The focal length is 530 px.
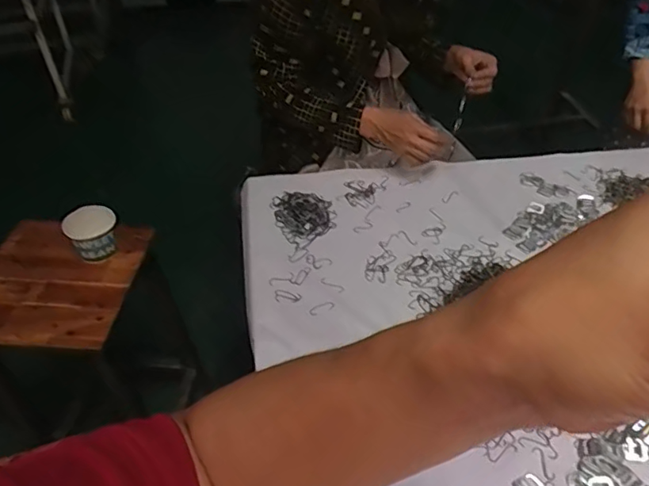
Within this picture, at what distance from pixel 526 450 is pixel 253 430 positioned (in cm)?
49.3

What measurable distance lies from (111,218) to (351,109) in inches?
19.75

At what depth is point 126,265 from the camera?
3.434 feet

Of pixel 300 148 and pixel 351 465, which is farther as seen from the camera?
pixel 300 148

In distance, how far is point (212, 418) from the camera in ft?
0.90

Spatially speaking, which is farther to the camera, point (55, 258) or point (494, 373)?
point (55, 258)

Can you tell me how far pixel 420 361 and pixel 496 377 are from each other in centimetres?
2.7

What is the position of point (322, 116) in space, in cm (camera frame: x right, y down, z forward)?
(-0.3, -24.1, 100.3)

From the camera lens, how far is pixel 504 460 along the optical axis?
0.62 meters

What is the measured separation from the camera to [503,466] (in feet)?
2.01

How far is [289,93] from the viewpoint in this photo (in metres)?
1.00

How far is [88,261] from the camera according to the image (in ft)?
3.44

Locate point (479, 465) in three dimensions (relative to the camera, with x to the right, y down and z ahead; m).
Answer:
(0.180, 0.258, 0.614)

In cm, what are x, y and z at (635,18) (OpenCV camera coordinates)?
(80.6, -58.3, 135.4)

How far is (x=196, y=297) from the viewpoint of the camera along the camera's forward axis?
1.54 meters

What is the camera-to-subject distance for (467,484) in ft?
1.97

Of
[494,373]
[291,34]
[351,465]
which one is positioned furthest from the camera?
[291,34]

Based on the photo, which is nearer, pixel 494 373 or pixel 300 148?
pixel 494 373

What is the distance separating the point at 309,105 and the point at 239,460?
838 millimetres

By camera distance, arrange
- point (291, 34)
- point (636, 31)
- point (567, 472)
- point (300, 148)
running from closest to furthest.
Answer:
point (567, 472) < point (291, 34) < point (300, 148) < point (636, 31)

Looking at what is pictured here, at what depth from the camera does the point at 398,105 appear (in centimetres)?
113.7

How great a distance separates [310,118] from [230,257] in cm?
63.5

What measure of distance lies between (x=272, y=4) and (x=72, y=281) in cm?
63.2
